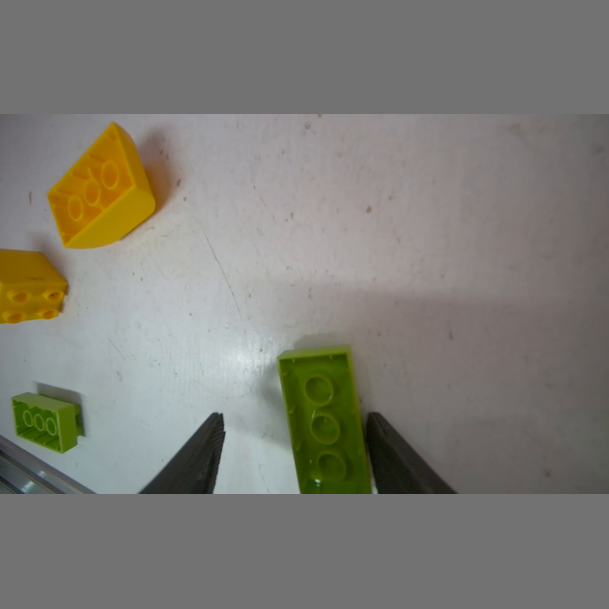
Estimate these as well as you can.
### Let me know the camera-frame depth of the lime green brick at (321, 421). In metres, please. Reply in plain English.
Looks like 0.092 metres.

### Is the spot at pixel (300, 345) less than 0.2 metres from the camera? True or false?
true

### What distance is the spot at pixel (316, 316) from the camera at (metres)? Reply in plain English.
0.101 metres, roughly.

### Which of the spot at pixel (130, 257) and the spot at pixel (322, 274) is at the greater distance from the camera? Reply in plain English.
The spot at pixel (130, 257) is more distant.

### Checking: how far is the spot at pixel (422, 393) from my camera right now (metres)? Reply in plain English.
0.089 metres, roughly.

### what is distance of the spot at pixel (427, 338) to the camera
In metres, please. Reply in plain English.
It's roughly 0.087 metres from the lens.

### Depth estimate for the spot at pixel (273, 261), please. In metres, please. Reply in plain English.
About 0.105 metres from the camera.

